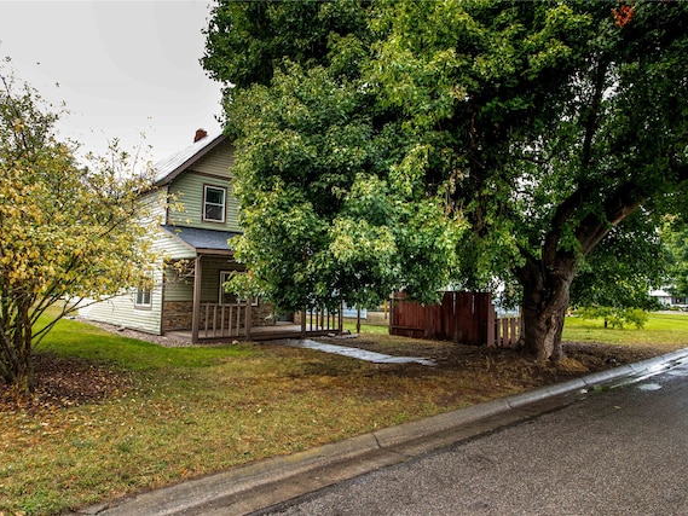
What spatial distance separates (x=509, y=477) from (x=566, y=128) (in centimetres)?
643

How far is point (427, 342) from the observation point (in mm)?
13657

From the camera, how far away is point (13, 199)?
4974 mm

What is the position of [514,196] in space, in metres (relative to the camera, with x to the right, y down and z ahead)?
(3.49, -1.26, 8.75)

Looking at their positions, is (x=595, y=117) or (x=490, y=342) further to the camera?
(x=490, y=342)

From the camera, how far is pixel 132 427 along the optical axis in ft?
16.5

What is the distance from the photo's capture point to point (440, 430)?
5565 millimetres

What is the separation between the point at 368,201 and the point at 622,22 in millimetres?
4488

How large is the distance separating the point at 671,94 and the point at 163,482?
8.48 meters

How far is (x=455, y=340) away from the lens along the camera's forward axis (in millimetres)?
13546

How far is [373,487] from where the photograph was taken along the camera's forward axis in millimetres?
3885

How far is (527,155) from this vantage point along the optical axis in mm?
8628

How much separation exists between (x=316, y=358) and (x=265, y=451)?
5.86 m

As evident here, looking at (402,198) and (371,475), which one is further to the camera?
(402,198)

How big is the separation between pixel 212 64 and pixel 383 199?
7901 millimetres

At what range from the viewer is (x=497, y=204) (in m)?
7.94

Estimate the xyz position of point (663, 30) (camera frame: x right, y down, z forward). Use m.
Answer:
(4.66, -3.32, 6.16)

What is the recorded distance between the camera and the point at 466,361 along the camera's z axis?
9.93 metres

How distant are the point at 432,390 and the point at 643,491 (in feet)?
11.7

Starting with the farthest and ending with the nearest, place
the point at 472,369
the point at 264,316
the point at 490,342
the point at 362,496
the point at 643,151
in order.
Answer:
the point at 264,316
the point at 490,342
the point at 472,369
the point at 643,151
the point at 362,496

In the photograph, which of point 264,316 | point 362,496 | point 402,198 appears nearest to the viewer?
point 362,496

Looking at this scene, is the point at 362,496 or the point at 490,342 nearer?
the point at 362,496

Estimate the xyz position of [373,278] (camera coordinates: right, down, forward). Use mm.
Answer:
(432, 301, 6347)
